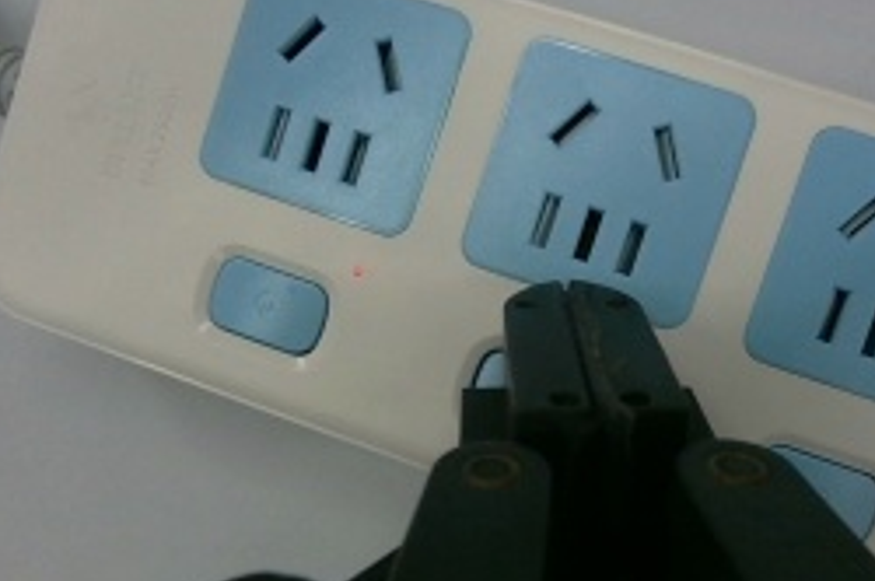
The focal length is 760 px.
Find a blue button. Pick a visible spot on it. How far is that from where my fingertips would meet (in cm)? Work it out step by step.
Where the fingertips would meet: at (568, 345), depth ≈ 11.4 cm
Blue button: at (271, 306), depth ≈ 11.3 cm
Forward = object depth - fingertip depth = 11.3 - 11.4 = -0.1 cm
Right of the fingertips ≈ -4.4 cm
Down from the fingertips ≈ -0.6 cm
Total distance = √(forward² + right² + down²) = √((-0.1)² + (-4.4)² + (-0.6)²) = 4.4 cm
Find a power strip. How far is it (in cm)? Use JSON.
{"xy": [337, 145], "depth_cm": 11.1}
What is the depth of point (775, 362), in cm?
10.6
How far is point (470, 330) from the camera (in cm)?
11.0
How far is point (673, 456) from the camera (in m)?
0.075
